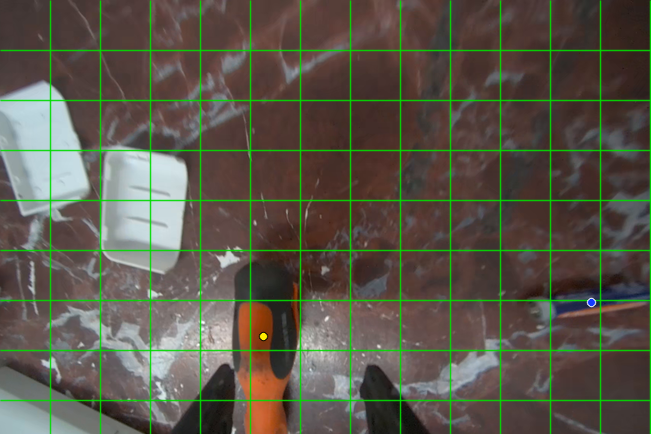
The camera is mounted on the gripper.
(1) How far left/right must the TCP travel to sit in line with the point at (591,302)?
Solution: 12.8 centimetres to the right.
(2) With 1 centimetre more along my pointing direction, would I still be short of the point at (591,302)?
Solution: Yep.
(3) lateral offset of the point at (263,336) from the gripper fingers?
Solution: 1.2 centimetres to the left.
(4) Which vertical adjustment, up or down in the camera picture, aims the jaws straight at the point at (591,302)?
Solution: Up.
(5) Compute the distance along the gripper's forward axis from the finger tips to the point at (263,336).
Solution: About 1.6 centimetres.
